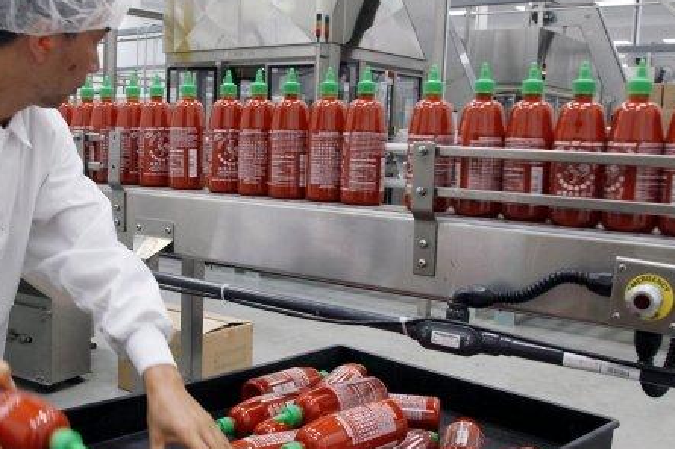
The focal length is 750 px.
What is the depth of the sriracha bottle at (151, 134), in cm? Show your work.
Edge pixels: (154, 81), (154, 187)
Actual size: about 25.8 cm
Size in the image = 187 - 81 = 106 px
Depth = focal length * actual size / size in the image = 750 * 25.8 / 106 = 182.5 cm
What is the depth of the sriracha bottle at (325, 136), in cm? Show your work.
Edge pixels: (330, 72), (321, 201)
Actual size: about 25.6 cm
Size in the image = sqrt((330 - 321)^2 + (201 - 72)^2) = 129 px
Depth = focal length * actual size / size in the image = 750 * 25.6 / 129 = 148.8 cm
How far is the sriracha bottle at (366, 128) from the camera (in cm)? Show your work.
Edge pixels: (367, 66), (360, 205)
Actual size: about 26.6 cm
Size in the image = sqrt((367 - 360)^2 + (205 - 66)^2) = 139 px
Depth = focal length * actual size / size in the image = 750 * 26.6 / 139 = 143.5 cm
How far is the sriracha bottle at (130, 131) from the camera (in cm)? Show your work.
Edge pixels: (130, 80), (126, 184)
Actual size: about 26.3 cm
Size in the image = sqrt((130 - 126)^2 + (184 - 80)^2) = 104 px
Depth = focal length * actual size / size in the image = 750 * 26.3 / 104 = 189.7 cm
